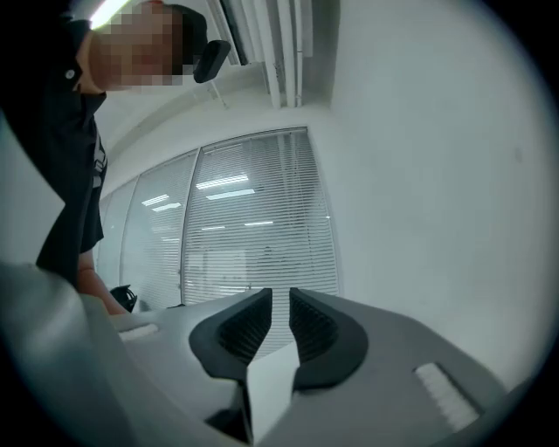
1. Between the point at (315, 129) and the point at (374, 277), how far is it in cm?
124.1 cm
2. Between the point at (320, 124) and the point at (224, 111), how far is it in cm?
125.2 cm
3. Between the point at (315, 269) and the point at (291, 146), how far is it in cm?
99.9 cm
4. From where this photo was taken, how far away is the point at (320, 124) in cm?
104.9 cm
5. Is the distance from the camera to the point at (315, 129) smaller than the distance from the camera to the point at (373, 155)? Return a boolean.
false
